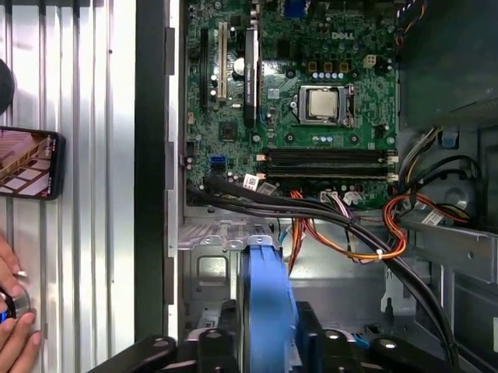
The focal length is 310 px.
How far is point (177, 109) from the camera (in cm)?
20.5
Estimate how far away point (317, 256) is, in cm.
37.1
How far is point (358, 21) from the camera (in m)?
0.355
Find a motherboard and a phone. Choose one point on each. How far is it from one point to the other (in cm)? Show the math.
Motherboard: pixel (291, 79), depth ≈ 35.3 cm
Phone: pixel (32, 153), depth ≈ 35.0 cm
Offset in the image plane ≈ 31.0 cm
Depth offset = 35.3 - 35.0 = 0.3 cm
Total distance = sqrt(offset in the image plane^2 + depth offset^2) = sqrt(31.0^2 + 0.3^2) = 31.0 cm
